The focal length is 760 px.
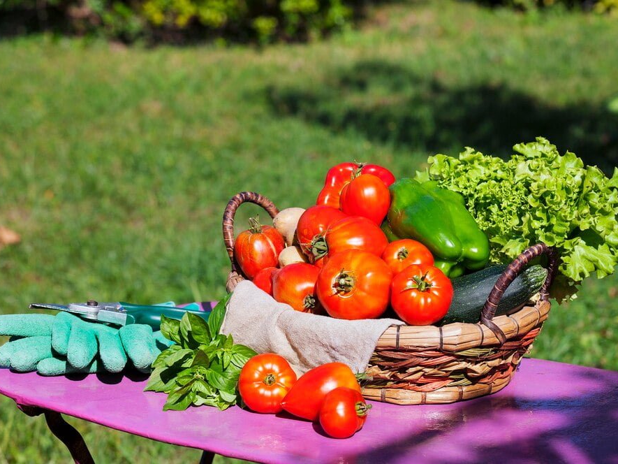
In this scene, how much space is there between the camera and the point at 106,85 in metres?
8.55

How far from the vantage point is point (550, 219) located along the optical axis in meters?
2.20

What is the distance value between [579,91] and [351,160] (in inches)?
136

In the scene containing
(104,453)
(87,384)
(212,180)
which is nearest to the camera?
(87,384)

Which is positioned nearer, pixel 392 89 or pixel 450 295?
pixel 450 295

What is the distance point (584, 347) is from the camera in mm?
4195

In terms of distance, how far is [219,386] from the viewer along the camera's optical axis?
207cm

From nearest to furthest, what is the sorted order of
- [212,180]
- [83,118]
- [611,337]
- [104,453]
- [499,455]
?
[499,455] → [104,453] → [611,337] → [212,180] → [83,118]

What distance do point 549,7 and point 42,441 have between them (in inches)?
429

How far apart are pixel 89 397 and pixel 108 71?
760 centimetres

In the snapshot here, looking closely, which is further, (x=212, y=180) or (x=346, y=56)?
(x=346, y=56)

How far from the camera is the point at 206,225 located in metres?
5.69

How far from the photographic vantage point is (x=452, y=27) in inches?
438

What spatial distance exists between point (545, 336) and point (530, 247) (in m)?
2.48

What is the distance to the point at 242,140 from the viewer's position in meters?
7.18

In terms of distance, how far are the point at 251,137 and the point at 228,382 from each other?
5.34 m

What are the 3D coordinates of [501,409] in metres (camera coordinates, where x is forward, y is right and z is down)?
(2.09, 0.53, 0.49)

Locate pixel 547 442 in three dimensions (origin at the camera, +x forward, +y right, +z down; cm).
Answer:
(188, 60, 53)

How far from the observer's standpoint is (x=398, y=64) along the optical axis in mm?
9473

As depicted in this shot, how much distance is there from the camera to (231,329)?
7.31 ft

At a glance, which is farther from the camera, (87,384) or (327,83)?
(327,83)

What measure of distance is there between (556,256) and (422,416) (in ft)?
2.09

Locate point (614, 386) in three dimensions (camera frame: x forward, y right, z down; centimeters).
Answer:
(224, 91, 46)
